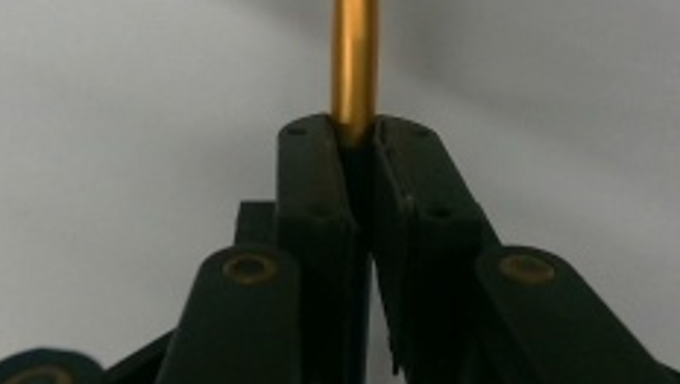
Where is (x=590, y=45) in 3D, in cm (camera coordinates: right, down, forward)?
(4.4, -2.6, 11.3)

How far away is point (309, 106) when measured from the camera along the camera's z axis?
0.380 ft

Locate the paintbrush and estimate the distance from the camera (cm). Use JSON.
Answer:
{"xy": [356, 21], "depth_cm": 8.3}

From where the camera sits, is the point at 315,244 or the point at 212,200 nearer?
the point at 315,244

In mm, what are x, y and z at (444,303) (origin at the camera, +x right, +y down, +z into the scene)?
(11, 12, 71)

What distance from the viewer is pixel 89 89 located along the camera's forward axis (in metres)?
0.115

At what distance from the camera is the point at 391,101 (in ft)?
0.379

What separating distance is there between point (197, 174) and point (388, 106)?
3.8 centimetres

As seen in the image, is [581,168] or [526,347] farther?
[581,168]

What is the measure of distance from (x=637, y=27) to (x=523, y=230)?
41mm

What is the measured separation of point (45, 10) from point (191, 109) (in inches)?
1.30

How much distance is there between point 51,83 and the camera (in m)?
0.115

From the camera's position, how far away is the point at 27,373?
0.051 metres

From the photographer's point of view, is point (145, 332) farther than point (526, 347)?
Yes

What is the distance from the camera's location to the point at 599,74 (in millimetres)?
114

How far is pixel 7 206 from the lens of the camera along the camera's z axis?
121 mm

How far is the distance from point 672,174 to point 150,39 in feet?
0.320

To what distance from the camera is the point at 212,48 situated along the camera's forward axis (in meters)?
0.113
